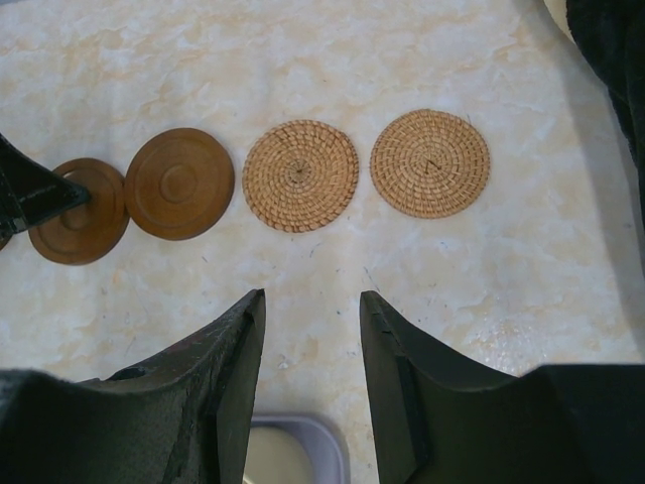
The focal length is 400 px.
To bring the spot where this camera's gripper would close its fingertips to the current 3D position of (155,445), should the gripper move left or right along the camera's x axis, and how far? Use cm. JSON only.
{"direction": "left", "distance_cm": 2.0}

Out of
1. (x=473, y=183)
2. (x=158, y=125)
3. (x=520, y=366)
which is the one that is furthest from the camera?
(x=158, y=125)

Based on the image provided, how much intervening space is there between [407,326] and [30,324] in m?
0.41

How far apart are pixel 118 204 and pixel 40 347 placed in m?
0.15

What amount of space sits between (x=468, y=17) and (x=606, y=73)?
0.427ft

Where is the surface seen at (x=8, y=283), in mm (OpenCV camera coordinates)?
(-317, 39, 394)

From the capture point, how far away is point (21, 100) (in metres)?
0.44

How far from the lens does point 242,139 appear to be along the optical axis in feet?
1.25

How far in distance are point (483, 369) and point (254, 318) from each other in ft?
0.23

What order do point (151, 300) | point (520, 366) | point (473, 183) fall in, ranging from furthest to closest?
point (151, 300) → point (473, 183) → point (520, 366)

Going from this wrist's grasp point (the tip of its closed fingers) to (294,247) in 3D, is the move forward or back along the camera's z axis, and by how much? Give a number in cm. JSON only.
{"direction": "forward", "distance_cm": 19.8}

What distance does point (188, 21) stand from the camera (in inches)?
16.61

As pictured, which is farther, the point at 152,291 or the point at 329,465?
the point at 152,291

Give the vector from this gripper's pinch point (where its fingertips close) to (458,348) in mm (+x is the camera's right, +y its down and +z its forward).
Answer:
(109, 60, 158)

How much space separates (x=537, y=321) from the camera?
0.984ft

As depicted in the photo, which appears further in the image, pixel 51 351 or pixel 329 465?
pixel 51 351

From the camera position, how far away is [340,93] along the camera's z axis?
37.1 cm

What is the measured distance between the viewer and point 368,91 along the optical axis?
0.37m

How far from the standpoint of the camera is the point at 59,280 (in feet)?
1.26

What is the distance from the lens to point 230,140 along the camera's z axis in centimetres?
38.2

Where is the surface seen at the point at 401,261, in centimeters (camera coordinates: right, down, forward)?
(6.6, 1.4, 32.8)

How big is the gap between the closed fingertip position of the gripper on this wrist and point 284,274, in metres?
0.20

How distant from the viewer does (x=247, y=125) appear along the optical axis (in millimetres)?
382

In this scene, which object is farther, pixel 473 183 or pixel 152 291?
pixel 152 291

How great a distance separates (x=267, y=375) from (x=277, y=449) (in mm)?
58

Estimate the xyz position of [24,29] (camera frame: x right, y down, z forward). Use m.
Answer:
(-0.353, -0.255, 0.464)

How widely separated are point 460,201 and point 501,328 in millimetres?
106
